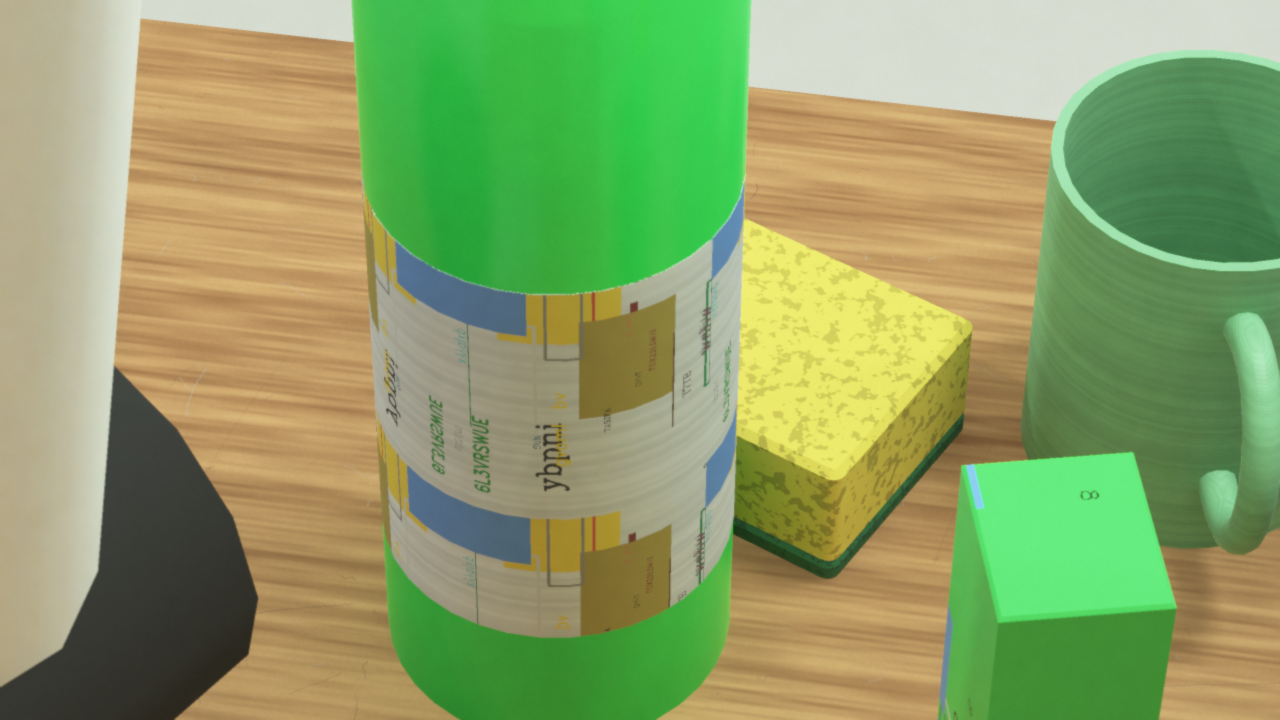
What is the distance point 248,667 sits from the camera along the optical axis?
971mm

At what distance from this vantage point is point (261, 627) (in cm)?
98.1

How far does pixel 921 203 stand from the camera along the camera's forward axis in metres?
1.097

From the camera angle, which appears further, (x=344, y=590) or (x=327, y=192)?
(x=327, y=192)

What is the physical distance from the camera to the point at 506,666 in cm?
93.6

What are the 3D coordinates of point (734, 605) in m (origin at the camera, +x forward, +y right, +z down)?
(0.987, 0.024, 0.063)

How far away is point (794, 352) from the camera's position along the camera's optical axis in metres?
0.996

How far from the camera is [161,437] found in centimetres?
77.5

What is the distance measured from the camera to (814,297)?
101.1 centimetres

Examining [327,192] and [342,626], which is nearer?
[342,626]

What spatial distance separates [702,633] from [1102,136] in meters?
0.170

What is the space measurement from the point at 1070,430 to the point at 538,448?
17.7cm

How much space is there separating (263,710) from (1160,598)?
0.289 meters

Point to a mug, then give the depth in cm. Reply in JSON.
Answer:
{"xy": [1157, 314], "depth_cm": 94.7}

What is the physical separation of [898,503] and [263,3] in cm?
163.6

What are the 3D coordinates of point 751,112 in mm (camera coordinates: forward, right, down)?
(1124, 33, -73)

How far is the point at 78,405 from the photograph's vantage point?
0.694 m

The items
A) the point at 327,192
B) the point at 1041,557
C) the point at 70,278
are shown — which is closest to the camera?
the point at 70,278
